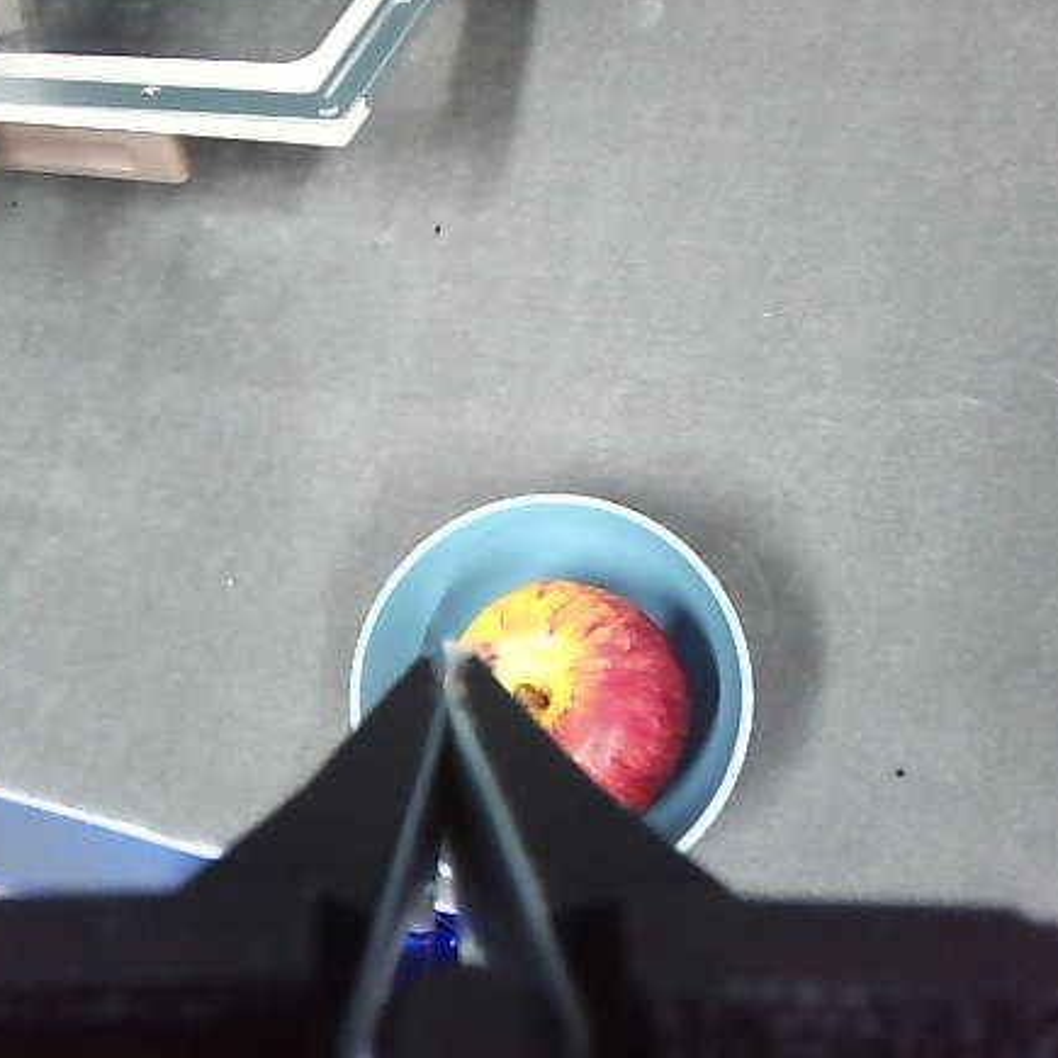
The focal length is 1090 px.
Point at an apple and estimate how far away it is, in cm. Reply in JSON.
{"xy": [570, 645], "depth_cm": 31.7}
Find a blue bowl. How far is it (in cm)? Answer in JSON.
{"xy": [507, 546], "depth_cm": 36.6}
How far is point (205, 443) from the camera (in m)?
0.452
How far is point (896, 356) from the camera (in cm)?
38.9
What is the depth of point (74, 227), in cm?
50.9
